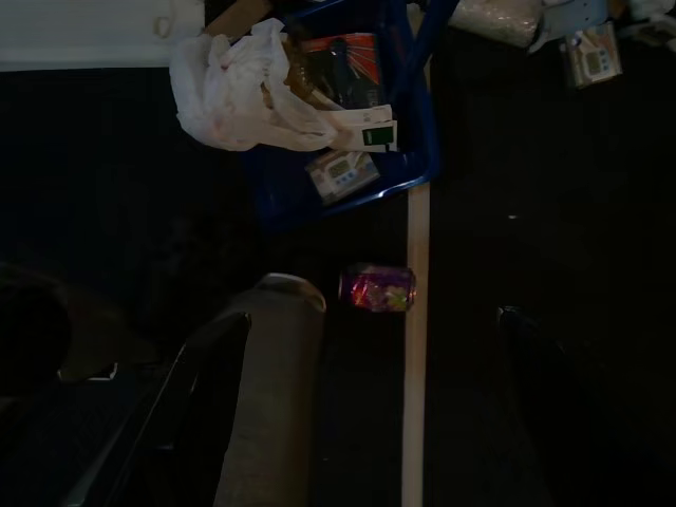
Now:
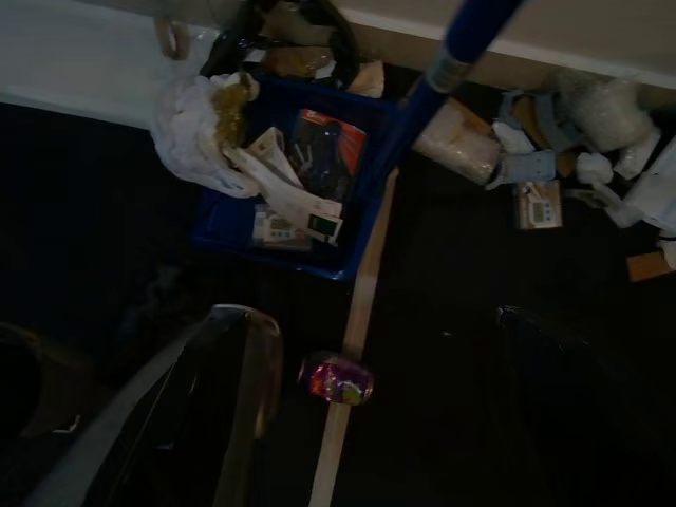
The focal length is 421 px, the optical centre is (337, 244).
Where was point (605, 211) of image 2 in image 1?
[668, 46]
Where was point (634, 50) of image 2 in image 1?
out of view
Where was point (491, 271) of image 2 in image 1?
[549, 141]
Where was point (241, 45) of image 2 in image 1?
out of view
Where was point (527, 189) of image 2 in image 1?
[577, 40]
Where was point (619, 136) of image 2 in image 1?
out of view
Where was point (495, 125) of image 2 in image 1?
out of view
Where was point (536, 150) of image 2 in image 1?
out of view
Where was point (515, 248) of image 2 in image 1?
[572, 111]
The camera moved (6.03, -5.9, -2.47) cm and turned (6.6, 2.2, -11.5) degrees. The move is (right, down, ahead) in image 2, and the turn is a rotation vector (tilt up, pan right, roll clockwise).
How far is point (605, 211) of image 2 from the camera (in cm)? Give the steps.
In image 1: (668, 46)
Lens distortion: small
Without the rotation = (668, 46) rotated by (-6.6, -2.2, 11.5) degrees = (657, 169)
Shift in x = 657 − 605 = 52 px
Pixels from centre = 657 − 337 = 320 px
Depth = (focal length × move right − pixels from centre × move ahead) / shift = (421 × 6.03 − 320 × (-2.47)) / 52 = (2538.63 − (-790.4)) / 52 = 3329.03 / 52 = 64.0 cm
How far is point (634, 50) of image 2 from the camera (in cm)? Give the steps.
In image 1: out of view, so can't triangulate
Estimated depth ≈ 51.8 cm
